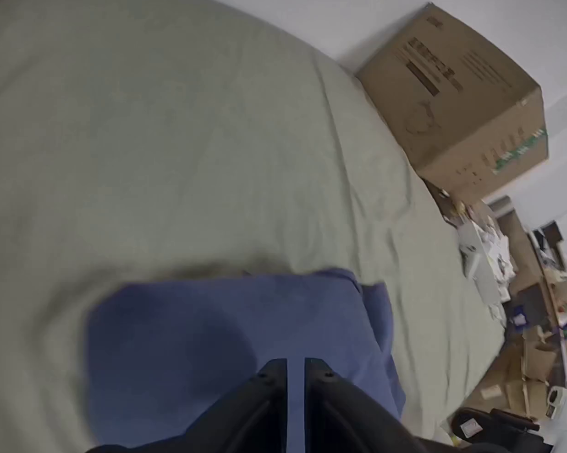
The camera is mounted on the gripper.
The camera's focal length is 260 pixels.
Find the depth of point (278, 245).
249 millimetres.
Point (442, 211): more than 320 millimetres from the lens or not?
Yes.
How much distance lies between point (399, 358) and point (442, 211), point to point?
581 millimetres.
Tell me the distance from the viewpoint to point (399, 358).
270 millimetres.
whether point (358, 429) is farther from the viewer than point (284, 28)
No.
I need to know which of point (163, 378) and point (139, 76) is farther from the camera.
Point (139, 76).
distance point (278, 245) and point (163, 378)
160 millimetres.
